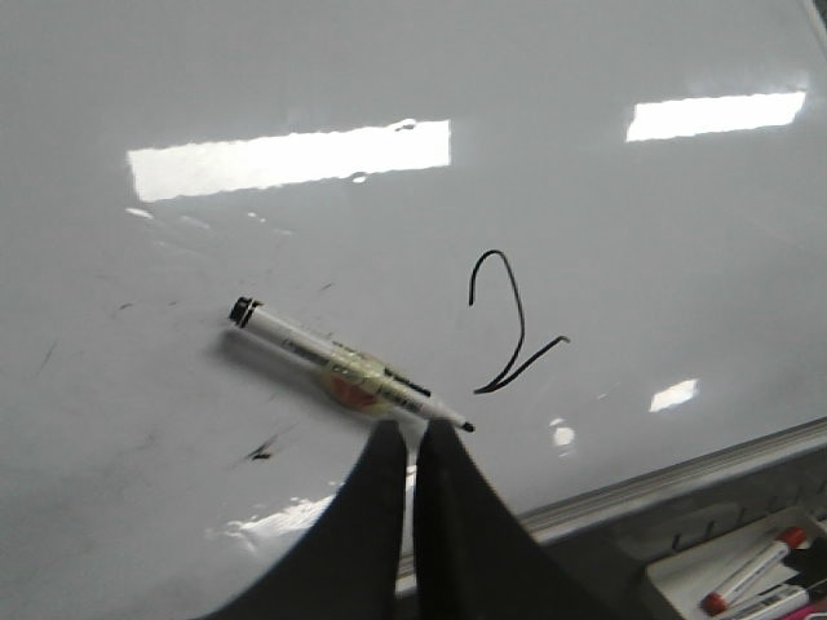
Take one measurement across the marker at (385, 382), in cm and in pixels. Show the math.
Actual size ≈ 13.9 cm
Edge pixels: (234, 307), (473, 427)
Apparent size = √((473 − 234)² + (427 − 307)²) = 267 px
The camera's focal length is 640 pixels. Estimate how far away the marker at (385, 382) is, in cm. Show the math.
Depth = focal length × actual size ÷ apparent size = 640 × 13.9 ÷ 267 = 33.3 cm
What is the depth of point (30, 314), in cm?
28.9
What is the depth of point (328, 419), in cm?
31.9
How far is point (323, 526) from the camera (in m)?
0.078
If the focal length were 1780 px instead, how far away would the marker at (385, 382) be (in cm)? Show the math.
Depth = focal length × actual size ÷ apparent size = 1780 × 13.9 ÷ 267 = 92.7 cm
